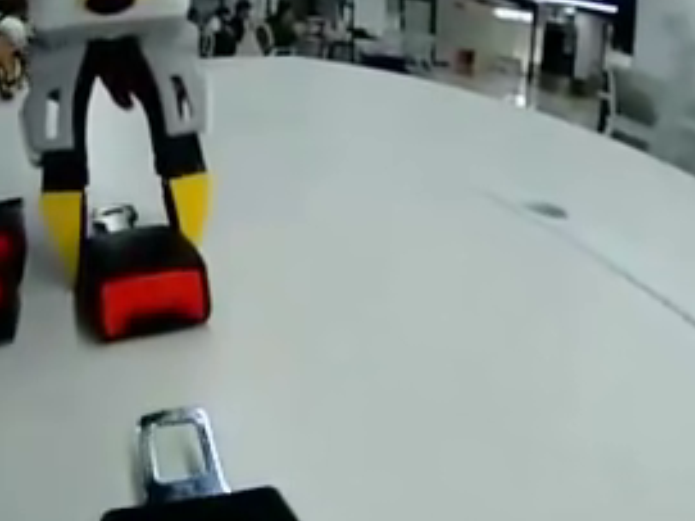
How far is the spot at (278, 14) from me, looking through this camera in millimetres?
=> Depth: 5787 mm.
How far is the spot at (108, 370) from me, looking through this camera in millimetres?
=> Depth: 190 mm.
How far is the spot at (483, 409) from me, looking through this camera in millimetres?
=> Depth: 197 mm.
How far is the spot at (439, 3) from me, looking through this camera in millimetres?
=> Depth: 5966 mm.
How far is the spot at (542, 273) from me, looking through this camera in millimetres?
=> Depth: 321 mm.
